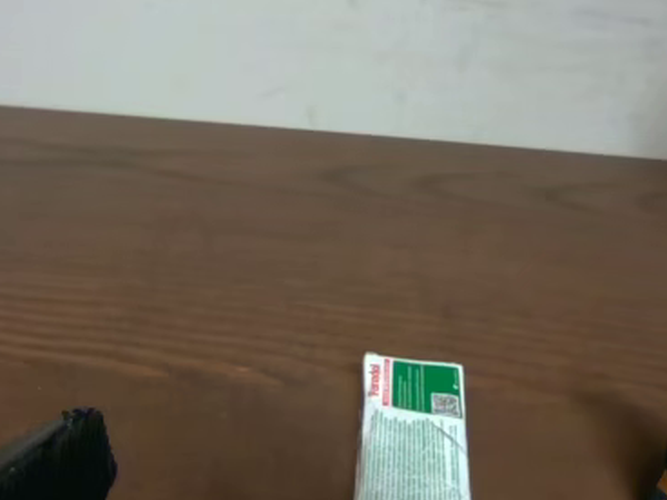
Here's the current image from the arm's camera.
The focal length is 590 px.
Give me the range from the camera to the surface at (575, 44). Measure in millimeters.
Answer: around 537 millimeters
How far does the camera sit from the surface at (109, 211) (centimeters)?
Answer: around 47.5 centimeters
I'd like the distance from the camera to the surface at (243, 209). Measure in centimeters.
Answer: around 48.5 centimeters
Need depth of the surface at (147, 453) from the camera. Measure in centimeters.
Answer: around 29.2 centimeters
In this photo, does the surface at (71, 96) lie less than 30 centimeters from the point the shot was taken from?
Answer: nope
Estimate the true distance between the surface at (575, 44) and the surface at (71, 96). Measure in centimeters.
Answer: around 51.4 centimeters
